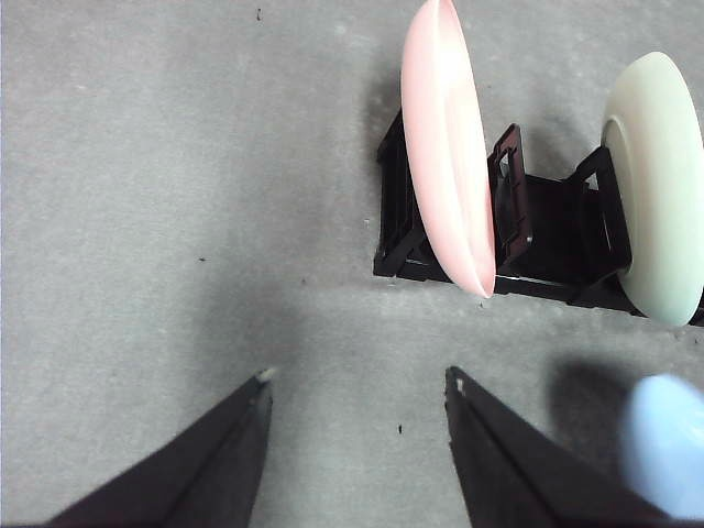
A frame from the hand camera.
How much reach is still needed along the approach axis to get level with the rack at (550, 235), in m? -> About 0.308 m along the axis.
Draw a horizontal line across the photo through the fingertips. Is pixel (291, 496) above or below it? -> In the photo, pixel (291, 496) is below the fingertips.
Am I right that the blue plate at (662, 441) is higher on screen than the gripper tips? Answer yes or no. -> No.
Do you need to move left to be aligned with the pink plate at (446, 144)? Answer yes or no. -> no
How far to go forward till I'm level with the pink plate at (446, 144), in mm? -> 150 mm in the pointing direction.
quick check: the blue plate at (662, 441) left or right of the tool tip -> Hmm, right.
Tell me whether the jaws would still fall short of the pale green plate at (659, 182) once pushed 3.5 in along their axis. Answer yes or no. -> yes
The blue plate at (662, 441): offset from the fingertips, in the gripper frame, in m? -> It's 0.202 m to the right, 0.158 m down and 0.168 m forward.
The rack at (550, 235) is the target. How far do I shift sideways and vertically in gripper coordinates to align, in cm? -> Aligning the claw with the rack at (550, 235) in the tool frame takes 16.3 cm to the right and 5.7 cm down.
